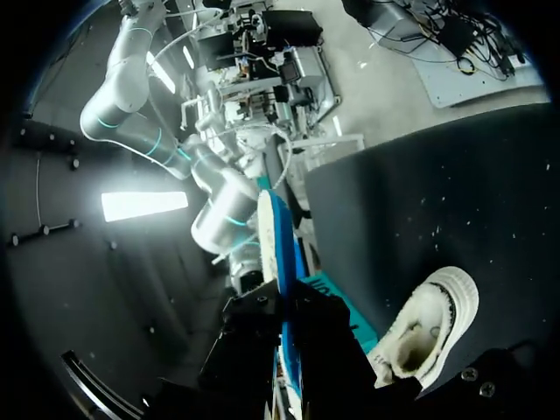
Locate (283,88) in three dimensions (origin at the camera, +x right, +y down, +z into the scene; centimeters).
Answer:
(-1.9, -153.8, 187.2)

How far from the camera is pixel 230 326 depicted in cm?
6.9

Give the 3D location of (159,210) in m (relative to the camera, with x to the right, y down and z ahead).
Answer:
(-1.877, -0.073, 2.305)

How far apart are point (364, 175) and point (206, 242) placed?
0.320m

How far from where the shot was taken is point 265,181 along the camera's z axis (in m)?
2.757

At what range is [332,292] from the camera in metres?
0.548

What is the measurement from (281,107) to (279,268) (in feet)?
10.563

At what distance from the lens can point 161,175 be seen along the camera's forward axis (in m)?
3.249

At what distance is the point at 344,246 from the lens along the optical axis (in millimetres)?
439

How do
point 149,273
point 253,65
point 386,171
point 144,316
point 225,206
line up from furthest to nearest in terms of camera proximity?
point 149,273
point 144,316
point 253,65
point 225,206
point 386,171

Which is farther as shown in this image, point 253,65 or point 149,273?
point 149,273

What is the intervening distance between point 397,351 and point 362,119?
149.4 cm

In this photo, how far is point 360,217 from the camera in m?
0.329

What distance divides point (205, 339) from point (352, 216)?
4.089m

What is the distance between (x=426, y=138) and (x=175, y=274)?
13.643ft

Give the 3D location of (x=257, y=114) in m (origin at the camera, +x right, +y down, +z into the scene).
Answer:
(-0.600, -2.188, 3.551)

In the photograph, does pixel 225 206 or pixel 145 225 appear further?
pixel 145 225

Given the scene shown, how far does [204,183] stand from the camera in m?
0.368

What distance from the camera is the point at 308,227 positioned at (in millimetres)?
1407

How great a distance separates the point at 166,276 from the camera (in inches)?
114.61

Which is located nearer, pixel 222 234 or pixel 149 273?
pixel 222 234

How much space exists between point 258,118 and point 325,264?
12.374ft

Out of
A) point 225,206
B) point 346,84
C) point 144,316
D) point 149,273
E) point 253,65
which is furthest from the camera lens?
point 149,273
